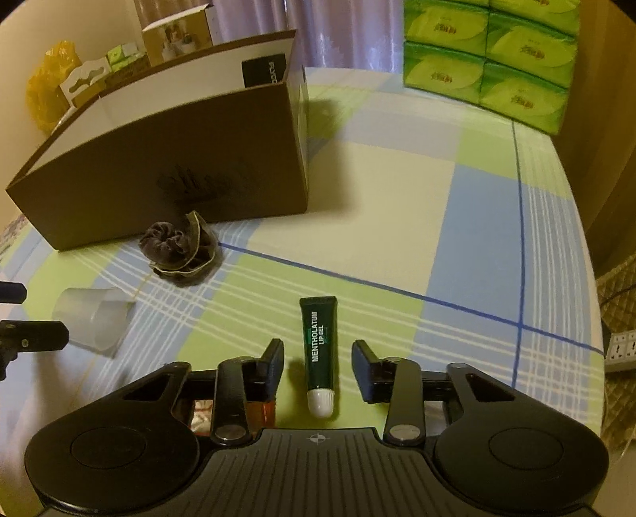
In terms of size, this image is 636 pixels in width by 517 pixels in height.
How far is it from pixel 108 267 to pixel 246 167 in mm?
181

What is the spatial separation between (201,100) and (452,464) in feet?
0.702

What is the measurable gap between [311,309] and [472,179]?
0.689 feet

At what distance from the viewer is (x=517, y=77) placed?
0.275m

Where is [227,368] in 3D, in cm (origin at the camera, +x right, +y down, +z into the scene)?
(-2.9, 3.0, 8.8)

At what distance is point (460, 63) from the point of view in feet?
1.038

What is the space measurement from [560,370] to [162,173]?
33.4 cm

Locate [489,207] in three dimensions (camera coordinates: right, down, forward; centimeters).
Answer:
(15.9, -6.3, 23.7)

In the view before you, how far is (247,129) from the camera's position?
0.181 m

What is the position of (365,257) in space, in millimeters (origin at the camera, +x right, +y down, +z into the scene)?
(36, -14, 221)

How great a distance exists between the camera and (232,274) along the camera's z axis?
0.744 feet

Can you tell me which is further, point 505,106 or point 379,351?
point 505,106

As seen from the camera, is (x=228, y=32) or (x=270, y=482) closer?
(x=270, y=482)

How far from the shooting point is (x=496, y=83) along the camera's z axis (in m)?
0.304

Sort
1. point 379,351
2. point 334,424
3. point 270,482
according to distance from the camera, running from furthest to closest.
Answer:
1. point 379,351
2. point 334,424
3. point 270,482

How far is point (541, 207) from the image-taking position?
0.231 meters

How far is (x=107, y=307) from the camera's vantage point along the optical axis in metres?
0.190

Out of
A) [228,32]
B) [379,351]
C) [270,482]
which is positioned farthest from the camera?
[228,32]

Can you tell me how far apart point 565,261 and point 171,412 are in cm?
29.2

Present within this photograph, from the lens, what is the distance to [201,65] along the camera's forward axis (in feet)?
1.046

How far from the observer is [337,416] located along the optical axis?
159 millimetres

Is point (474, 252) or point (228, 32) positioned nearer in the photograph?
point (474, 252)

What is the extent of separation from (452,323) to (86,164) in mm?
313
